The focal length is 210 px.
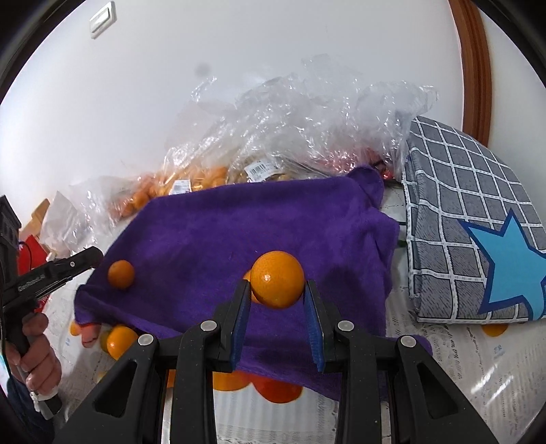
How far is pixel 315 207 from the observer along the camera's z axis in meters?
0.25

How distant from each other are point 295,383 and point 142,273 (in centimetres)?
22.4

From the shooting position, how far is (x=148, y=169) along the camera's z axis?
0.44 metres

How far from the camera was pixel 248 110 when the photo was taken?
32.9 cm

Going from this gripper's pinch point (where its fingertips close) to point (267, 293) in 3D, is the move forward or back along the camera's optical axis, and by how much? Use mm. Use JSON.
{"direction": "back", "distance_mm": 25}

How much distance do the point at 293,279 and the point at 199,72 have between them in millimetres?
421

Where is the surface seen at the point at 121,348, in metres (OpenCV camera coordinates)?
(-0.124, 0.094, 0.115)

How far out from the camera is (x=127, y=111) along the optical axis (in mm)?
341

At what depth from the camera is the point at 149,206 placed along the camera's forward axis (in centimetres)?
30.6

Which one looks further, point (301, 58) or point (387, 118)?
point (301, 58)

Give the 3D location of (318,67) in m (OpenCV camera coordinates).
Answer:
(0.047, -0.188, 0.184)

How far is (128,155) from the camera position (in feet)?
1.36

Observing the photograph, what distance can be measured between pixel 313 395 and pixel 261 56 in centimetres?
47.2

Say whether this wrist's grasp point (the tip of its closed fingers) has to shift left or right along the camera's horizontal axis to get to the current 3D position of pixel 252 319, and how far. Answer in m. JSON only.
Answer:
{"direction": "left", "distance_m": 0.022}

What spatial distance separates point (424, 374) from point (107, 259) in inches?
13.38

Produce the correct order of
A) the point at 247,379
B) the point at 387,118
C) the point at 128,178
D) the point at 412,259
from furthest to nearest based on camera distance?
the point at 128,178 > the point at 387,118 > the point at 412,259 > the point at 247,379

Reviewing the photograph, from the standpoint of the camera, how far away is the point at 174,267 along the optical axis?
228 millimetres

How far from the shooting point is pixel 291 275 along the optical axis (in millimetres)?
107

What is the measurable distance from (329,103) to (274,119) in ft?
0.34

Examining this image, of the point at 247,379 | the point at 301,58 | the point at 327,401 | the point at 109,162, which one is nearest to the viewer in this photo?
the point at 327,401

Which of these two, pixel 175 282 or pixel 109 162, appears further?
pixel 109 162

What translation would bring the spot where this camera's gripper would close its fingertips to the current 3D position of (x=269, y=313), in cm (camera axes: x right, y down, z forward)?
(-0.7, 3.2, 3.6)

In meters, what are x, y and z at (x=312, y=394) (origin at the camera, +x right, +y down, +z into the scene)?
(0.024, 0.113, 0.113)

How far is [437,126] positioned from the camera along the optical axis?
0.23m

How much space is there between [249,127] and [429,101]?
0.31m

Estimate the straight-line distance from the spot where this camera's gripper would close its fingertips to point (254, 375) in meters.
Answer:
0.07

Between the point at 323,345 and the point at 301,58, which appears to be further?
the point at 301,58
